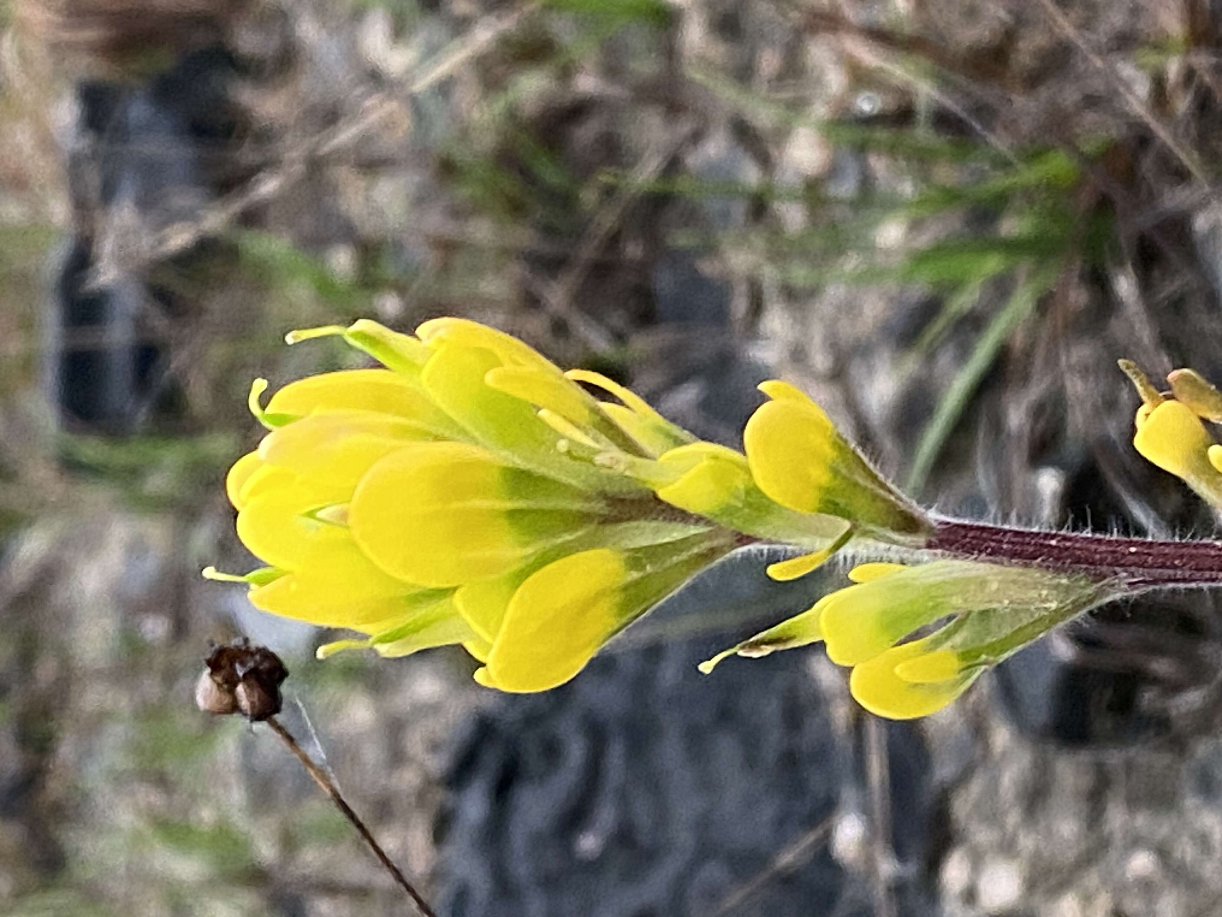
> Please tell me how long the yellow bract seen at (918, 608) is. No need to be exact.
Approximately 1 in
> Between the yellow petal seen at (459, 514) and the green grass blade seen at (975, 373), how far is it? No need to be exact.
Approximately 4 in
> From where this photo was taken, how far away is the yellow petal seen at (459, 514)? No need to be exact.
Approximately 4 in
> How far from the camera would you say the green grass blade seen at (975, 373) is? No need to be exact.
Approximately 8 in
> Farther one, the dried seed capsule seen at (241, 681) or the yellow bract seen at (918, 608)?
The dried seed capsule
